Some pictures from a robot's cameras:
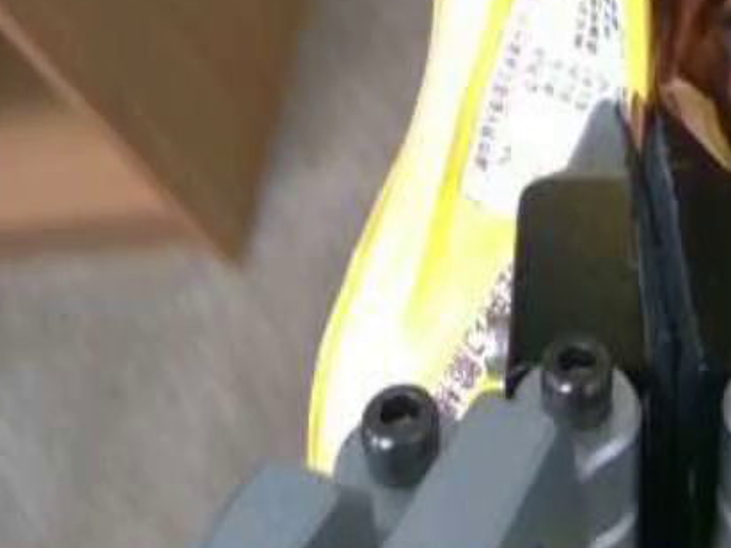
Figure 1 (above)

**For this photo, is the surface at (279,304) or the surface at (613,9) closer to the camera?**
The surface at (613,9).

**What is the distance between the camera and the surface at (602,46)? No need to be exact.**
0.14 meters.

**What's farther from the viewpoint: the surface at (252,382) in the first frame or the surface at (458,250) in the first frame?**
The surface at (252,382) in the first frame.

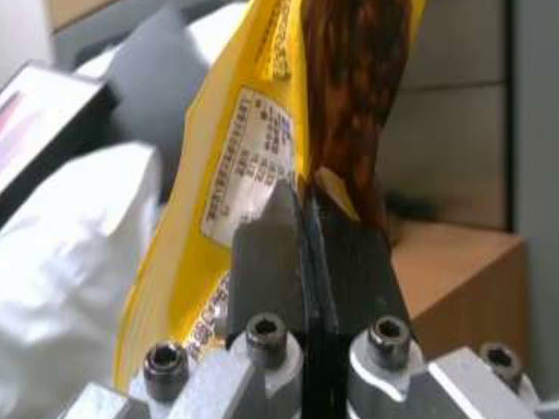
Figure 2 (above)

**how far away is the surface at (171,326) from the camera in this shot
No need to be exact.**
0.16 meters.

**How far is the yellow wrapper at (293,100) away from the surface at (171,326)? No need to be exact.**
0.07 meters.

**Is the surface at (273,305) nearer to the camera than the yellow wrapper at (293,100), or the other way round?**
The surface at (273,305).

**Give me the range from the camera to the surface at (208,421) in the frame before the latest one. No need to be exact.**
0.55 meters.

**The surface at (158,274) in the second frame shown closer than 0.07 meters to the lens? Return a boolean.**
False

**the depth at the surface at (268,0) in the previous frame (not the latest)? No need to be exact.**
0.57 meters.

